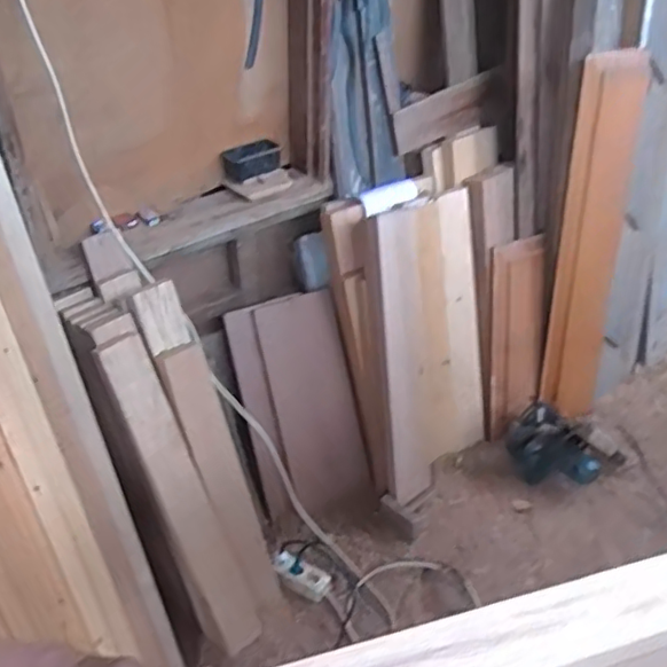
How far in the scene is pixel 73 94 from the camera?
51.95 inches

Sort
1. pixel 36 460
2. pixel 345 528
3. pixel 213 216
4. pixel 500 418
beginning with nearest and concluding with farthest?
pixel 36 460 → pixel 213 216 → pixel 345 528 → pixel 500 418

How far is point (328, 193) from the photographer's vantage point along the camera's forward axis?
5.630 ft

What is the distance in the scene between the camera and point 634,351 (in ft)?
7.309

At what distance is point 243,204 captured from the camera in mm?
1601

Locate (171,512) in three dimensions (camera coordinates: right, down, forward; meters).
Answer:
(-0.327, 0.360, 1.282)

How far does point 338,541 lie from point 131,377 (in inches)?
29.63

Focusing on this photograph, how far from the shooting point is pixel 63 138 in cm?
128.4

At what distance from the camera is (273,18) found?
151.3 cm

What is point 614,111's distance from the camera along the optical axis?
163.7 cm

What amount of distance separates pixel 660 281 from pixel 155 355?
1.706m

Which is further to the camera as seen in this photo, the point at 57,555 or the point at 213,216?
the point at 213,216

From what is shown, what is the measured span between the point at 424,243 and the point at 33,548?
1158mm

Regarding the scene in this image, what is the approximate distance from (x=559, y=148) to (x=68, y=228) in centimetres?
123.6

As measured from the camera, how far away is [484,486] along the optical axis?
1.847m

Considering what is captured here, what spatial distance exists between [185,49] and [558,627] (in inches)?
53.35

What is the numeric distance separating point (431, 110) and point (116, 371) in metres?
1.057

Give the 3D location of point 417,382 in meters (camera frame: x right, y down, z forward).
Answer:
(0.219, 0.129, 1.785)

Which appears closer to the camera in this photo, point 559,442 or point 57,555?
point 57,555

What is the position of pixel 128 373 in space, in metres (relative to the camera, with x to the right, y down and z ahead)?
(-0.401, 0.077, 1.234)

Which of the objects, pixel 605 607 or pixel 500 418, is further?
pixel 500 418

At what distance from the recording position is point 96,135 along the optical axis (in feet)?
4.559

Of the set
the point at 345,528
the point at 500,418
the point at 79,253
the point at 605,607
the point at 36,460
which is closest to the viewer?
the point at 605,607
